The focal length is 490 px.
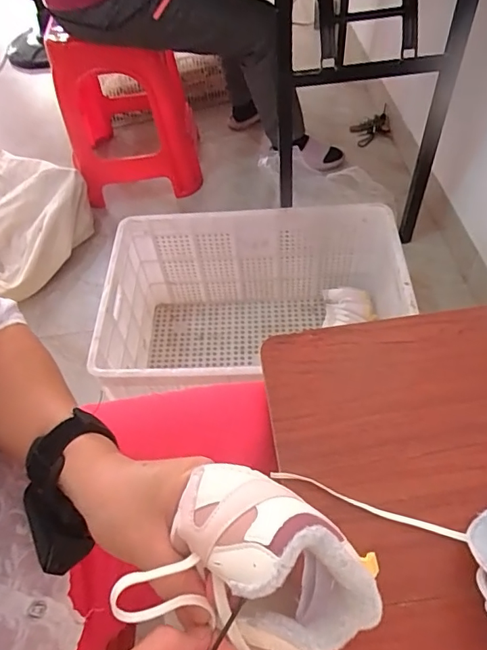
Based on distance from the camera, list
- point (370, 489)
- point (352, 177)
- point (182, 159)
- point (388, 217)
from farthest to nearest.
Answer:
point (182, 159), point (352, 177), point (388, 217), point (370, 489)

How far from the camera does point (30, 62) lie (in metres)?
2.184

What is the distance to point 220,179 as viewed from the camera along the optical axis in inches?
64.82

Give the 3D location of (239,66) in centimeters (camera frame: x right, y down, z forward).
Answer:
(-1.3, -74.6, 140.6)

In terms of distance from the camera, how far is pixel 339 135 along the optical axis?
174.2 cm

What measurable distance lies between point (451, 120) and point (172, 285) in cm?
80.8

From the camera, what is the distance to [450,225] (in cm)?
137.9

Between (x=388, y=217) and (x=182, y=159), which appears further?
(x=182, y=159)

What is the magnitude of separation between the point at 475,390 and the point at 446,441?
7.3 cm

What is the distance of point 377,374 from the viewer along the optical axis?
54.1cm

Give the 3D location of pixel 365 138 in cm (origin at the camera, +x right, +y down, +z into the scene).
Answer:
(42.6, -65.0, 169.9)

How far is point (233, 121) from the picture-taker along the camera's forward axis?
1.807m

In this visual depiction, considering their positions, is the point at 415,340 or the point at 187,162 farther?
the point at 187,162

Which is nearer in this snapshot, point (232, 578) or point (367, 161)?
point (232, 578)

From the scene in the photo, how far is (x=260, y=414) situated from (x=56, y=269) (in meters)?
1.007

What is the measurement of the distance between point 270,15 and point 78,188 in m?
0.712

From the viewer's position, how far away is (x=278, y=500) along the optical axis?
257 millimetres

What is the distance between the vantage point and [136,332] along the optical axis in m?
1.144

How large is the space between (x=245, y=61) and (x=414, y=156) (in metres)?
0.679

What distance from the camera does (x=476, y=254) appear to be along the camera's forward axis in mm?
1314

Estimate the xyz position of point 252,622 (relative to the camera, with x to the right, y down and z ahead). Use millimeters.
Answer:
(4, 146, 239)

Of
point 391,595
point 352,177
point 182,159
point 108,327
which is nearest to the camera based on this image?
point 391,595

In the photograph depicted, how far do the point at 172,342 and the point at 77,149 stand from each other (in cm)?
73.4
